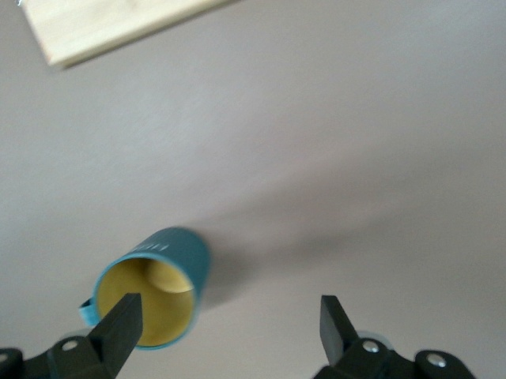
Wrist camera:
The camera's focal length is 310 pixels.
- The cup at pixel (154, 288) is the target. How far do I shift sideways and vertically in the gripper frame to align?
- 9.5 centimetres left, 6.3 centimetres down
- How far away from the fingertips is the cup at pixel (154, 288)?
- 19.4 centimetres
